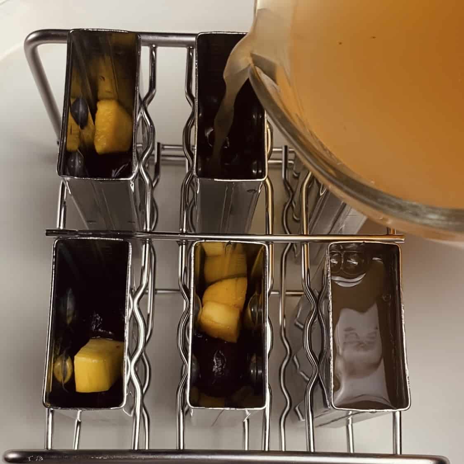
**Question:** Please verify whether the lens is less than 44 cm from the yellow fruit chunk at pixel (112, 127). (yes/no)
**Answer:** Yes.

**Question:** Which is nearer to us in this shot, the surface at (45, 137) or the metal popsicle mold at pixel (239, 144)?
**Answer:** The metal popsicle mold at pixel (239, 144).

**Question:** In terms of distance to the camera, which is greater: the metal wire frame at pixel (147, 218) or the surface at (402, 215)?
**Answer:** The metal wire frame at pixel (147, 218).

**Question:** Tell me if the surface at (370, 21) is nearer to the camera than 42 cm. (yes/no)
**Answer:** Yes.

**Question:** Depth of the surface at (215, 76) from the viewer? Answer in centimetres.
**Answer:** Approx. 30.7 cm.

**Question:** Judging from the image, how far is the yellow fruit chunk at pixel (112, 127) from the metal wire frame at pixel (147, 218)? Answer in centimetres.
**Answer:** Approx. 3.9 cm.

